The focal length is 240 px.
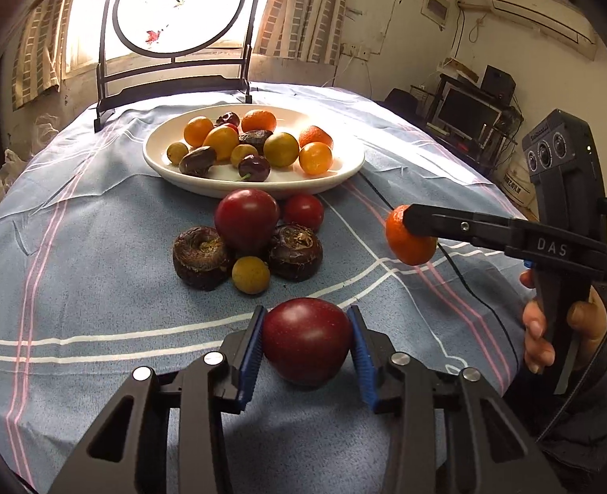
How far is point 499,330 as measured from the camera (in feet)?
0.450

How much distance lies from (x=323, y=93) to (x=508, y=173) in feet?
3.790

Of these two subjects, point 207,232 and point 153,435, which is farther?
point 207,232

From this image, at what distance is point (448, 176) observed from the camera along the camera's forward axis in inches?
14.69

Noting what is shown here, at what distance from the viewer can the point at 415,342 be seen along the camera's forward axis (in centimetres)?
12.5

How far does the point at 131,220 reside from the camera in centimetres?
17.3

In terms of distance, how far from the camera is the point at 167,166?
217mm

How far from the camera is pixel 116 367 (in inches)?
3.67

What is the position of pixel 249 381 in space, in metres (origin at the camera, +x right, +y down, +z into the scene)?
(-0.019, 0.047, 0.075)

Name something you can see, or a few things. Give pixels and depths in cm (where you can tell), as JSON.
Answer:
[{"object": "dark red plum", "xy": [306, 341], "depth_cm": 8.9}, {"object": "plate", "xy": [213, 180]}]

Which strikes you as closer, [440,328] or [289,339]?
[289,339]

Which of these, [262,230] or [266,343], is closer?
[266,343]

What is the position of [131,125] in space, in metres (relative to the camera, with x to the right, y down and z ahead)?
(-0.281, -0.200, 0.287)

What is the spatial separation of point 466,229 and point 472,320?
0.079m

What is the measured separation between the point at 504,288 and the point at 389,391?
205mm

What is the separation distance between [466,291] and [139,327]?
24.4cm

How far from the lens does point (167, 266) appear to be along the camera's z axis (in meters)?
0.150

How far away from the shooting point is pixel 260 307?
0.369 feet
